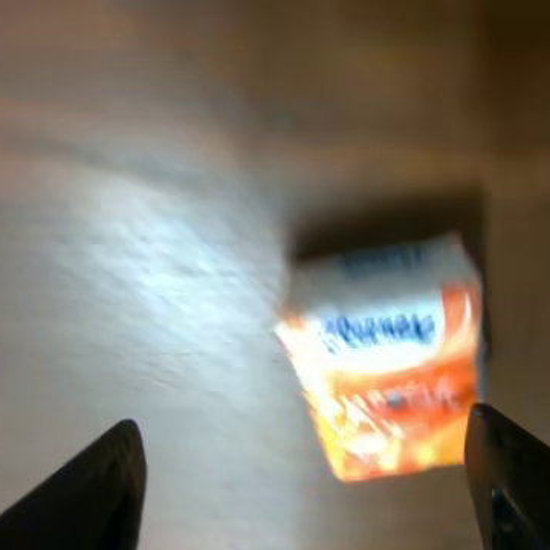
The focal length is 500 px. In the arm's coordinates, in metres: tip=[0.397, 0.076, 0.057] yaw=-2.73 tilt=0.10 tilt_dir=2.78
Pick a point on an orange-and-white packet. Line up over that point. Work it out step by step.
Orange-and-white packet: at (379, 323)
Spot straight below the gripper: (276, 279)
Gap right in the image ≈ 0.027 m
Gap up in the image ≈ 0.000 m
Image right, in the arm's axes = (cos(yaw), sin(yaw)) = (cos(-2.73), sin(-2.73)) = (-0.916, -0.400)
Image up, in the arm's axes = (-sin(yaw), cos(yaw)) = (0.400, -0.916)
Move = gap right × image right + gap up × image up = 0.027 × (-0.916, -0.400) + 0.000 × (0.400, -0.916) = (-0.025, -0.011) m
New position = tip + move = (0.397, 0.076) + (-0.025, -0.011) = (0.372, 0.065) m
Distance to move = √((-0.025)² + (-0.011)²) = 0.027 m
Lined up before moving (within 0.02 m)? 0.027 ≥ 0.02, so no
